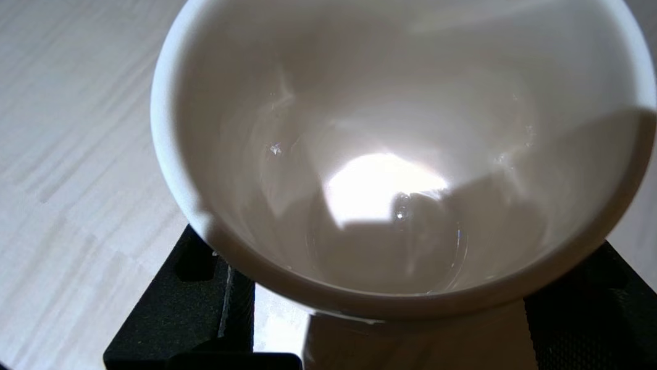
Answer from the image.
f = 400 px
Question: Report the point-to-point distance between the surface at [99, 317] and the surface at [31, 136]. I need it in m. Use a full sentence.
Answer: As the crow flies, the surface at [99, 317] to the surface at [31, 136] is 0.129m.

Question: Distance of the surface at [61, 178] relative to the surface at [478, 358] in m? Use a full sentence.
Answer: The surface at [478, 358] and the surface at [61, 178] sit about 0.264m from each other.

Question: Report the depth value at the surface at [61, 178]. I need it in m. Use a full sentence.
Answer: The camera is separated from the surface at [61, 178] by 0.257m.

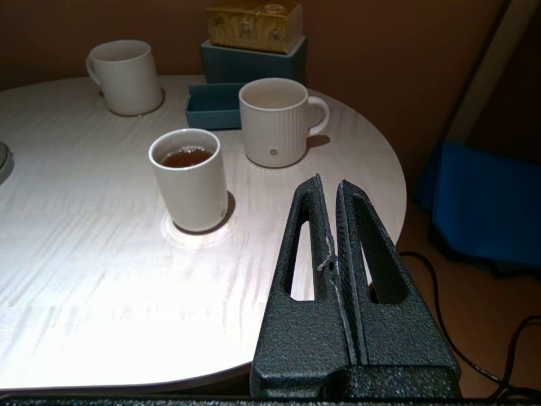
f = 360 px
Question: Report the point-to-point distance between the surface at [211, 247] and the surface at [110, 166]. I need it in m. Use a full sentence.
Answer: As the crow flies, the surface at [211, 247] to the surface at [110, 166] is 0.231m.

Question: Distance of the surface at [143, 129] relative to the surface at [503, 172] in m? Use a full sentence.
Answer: The surface at [503, 172] and the surface at [143, 129] sit about 0.735m from each other.

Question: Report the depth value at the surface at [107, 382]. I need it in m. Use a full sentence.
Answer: The camera is separated from the surface at [107, 382] by 0.326m.

